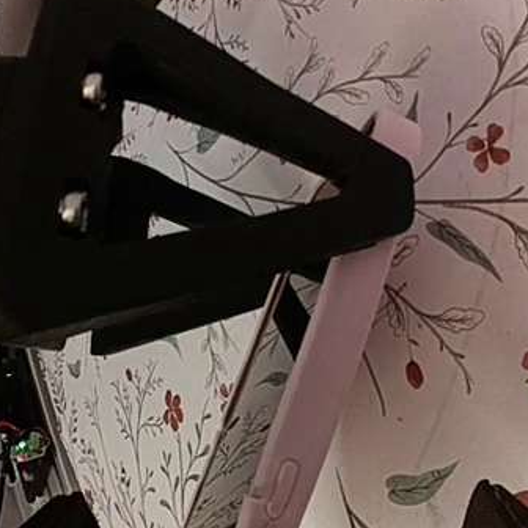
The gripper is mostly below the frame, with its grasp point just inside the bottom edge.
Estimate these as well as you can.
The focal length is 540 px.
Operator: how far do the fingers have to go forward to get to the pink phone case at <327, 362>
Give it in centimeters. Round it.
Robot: roughly 2cm
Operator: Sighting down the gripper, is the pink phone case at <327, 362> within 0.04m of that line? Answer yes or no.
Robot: yes
